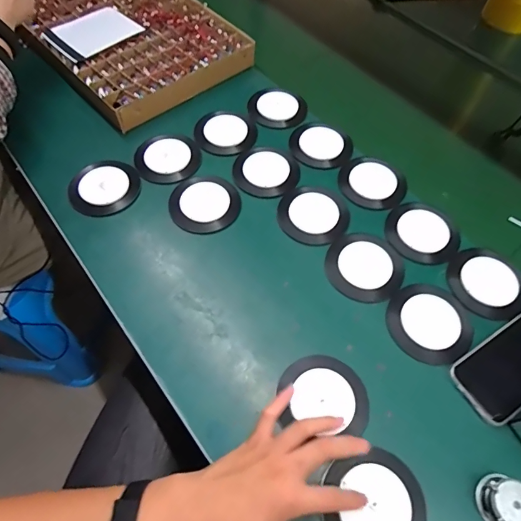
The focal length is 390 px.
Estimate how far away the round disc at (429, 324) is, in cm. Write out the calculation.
Edge pixels: (386, 324), (471, 324)
Actual size ≈ 10.3 cm
Apparent size = 471 - 386 = 85 px
Distance from the camera = focal length × actual size / apparent size = 390 × 10.3 / 85 = 47.3 cm
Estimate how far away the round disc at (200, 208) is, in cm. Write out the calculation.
Edge pixels: (168, 205), (241, 205)
Actual size ≈ 10.4 cm
Apparent size = 241 - 168 = 73 px
Distance from the camera = focal length × actual size / apparent size = 390 × 10.4 / 73 = 55.6 cm
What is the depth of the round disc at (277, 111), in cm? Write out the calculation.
Edge pixels: (247, 108), (307, 108)
Actual size ≈ 10.3 cm
Apparent size = 307 - 247 = 60 px
Distance from the camera = focal length × actual size / apparent size = 390 × 10.3 / 60 = 67.0 cm
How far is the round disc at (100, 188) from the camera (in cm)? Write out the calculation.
Edge pixels: (67, 188), (140, 188)
Actual size ≈ 10.6 cm
Apparent size = 140 - 67 = 73 px
Distance from the camera = focal length × actual size / apparent size = 390 × 10.6 / 73 = 56.6 cm
